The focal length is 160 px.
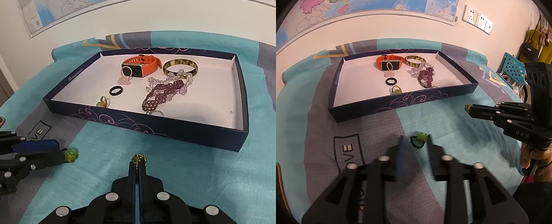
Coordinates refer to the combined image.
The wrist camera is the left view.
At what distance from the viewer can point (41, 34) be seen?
21.53 inches

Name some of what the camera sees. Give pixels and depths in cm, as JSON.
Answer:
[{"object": "box", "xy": [160, 131], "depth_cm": 16.2}, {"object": "small green charm", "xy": [139, 157], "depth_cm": 12.3}]

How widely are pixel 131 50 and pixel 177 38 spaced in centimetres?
11.1

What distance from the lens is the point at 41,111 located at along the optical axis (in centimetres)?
27.1

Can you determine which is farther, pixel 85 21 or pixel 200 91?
pixel 85 21

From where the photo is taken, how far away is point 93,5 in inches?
14.61

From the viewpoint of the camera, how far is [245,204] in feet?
0.305

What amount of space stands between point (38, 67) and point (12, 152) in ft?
2.541

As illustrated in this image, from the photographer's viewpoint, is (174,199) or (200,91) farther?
(200,91)

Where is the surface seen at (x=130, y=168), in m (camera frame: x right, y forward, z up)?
(-0.005, 0.107, -0.040)

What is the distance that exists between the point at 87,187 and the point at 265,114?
233 mm

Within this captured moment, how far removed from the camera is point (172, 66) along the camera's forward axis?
0.921 feet

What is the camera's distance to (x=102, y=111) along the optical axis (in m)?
0.180

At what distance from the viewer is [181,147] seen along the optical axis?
15.3cm

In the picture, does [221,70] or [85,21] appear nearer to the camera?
[221,70]

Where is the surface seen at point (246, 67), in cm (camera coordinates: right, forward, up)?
(20.5, 23.9, 9.0)

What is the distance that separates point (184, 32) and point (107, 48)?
227 millimetres

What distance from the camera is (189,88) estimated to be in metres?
0.221
